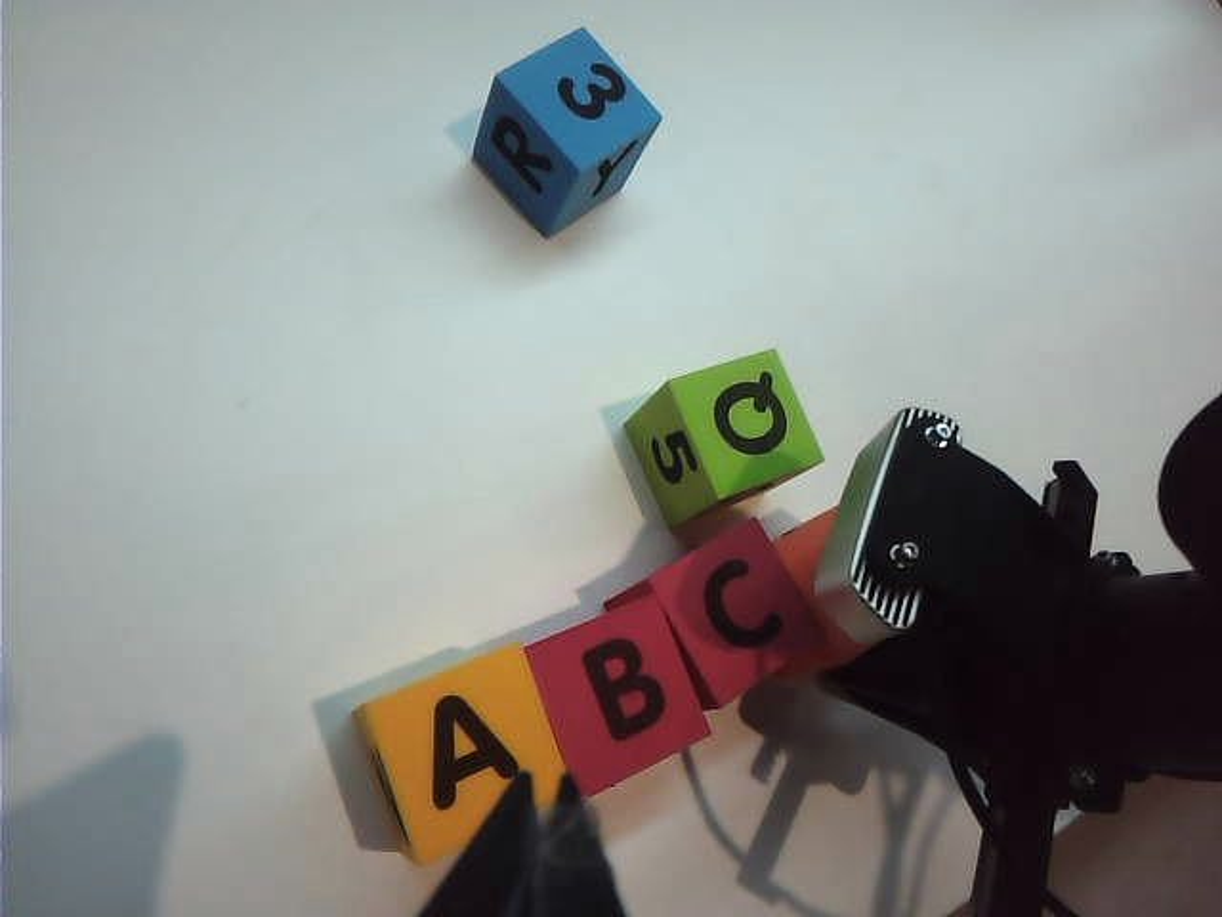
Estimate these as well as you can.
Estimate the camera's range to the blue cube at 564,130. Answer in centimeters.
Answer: 34.1 cm
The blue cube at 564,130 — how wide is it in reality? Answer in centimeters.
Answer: 7.3 cm
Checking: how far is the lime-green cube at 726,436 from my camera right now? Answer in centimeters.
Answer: 32.7 cm
